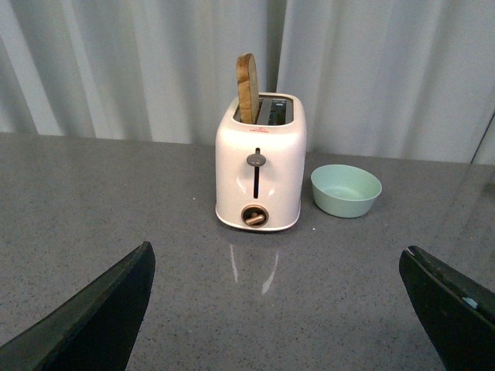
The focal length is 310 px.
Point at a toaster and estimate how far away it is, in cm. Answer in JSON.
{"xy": [260, 156], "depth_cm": 38.4}
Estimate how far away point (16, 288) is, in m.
0.382
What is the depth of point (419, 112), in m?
0.671
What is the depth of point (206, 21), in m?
0.613
